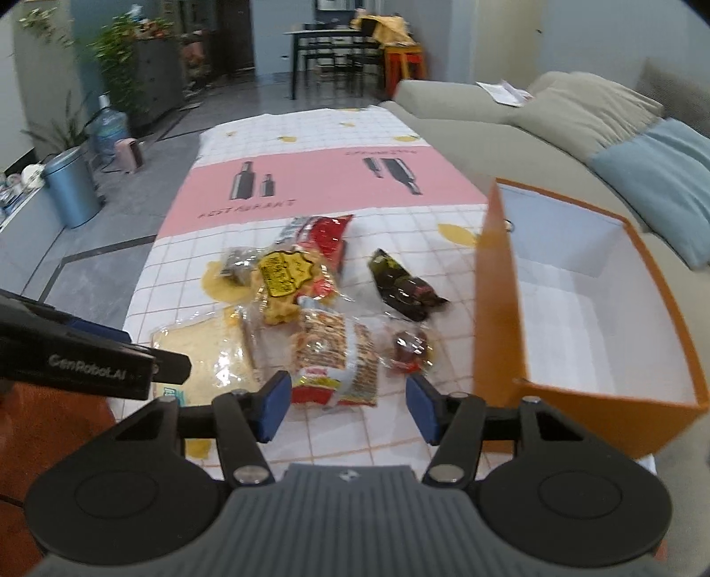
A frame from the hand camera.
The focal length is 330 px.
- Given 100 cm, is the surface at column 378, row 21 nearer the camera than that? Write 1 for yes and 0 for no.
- 0
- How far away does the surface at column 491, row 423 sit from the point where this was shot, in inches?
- The surface at column 491, row 423 sits about 3.2 in away.
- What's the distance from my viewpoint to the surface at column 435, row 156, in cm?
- Roughly 67.8 cm from the viewpoint.
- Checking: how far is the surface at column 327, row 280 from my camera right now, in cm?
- The surface at column 327, row 280 sits about 32.1 cm away.
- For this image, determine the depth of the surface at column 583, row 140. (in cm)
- I'd say 68.7 cm.
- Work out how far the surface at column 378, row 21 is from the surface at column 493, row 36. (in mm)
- 1010 mm or so.
